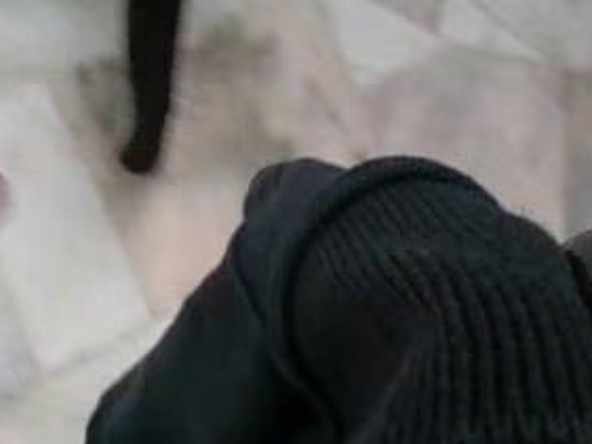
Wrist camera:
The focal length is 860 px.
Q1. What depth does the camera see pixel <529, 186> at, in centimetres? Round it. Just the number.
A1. 105

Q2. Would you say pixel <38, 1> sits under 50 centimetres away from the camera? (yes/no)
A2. No

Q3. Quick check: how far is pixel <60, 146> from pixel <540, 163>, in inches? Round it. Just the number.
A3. 23

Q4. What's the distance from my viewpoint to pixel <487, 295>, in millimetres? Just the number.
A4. 66

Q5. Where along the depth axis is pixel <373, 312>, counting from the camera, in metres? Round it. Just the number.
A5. 0.07

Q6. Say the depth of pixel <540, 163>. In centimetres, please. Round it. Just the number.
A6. 107

